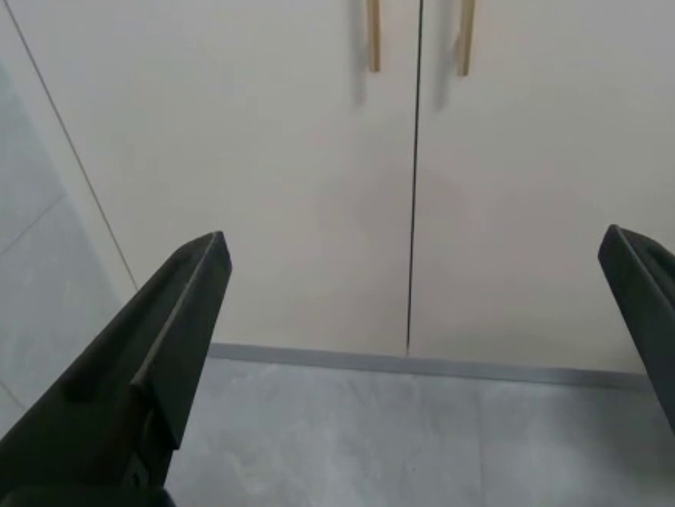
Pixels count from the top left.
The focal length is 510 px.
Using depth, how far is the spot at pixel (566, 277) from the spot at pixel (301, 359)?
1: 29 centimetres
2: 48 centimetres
2: 48 centimetres
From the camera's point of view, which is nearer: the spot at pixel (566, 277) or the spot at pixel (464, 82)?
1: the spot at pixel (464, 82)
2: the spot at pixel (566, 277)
1: the spot at pixel (464, 82)
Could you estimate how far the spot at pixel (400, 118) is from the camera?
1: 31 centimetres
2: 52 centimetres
2: 52 centimetres
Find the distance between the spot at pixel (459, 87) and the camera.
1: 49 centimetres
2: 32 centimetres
1: 49 centimetres
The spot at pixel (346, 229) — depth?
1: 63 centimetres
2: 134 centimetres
1: 63 centimetres
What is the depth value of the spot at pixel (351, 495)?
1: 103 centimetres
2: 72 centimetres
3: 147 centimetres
2: 72 centimetres
